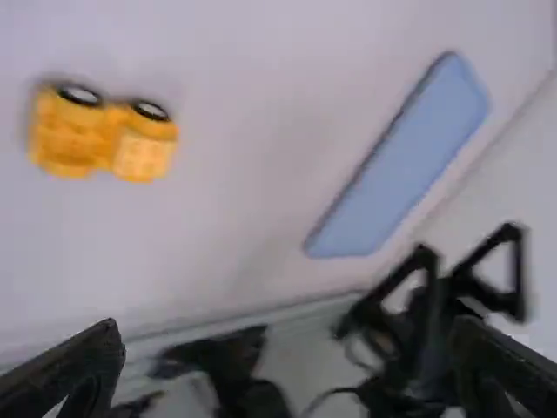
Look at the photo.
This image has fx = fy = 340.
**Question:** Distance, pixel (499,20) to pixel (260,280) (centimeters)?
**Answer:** ~54.9cm

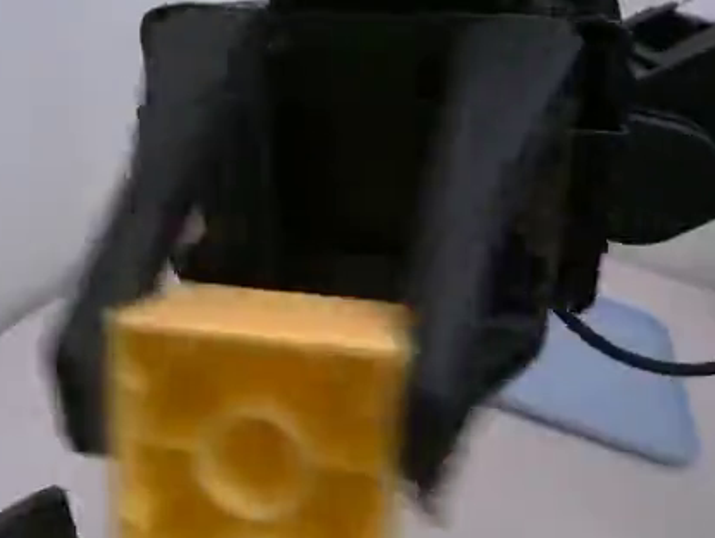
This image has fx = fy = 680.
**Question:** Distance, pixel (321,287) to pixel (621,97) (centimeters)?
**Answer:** ~7.5cm

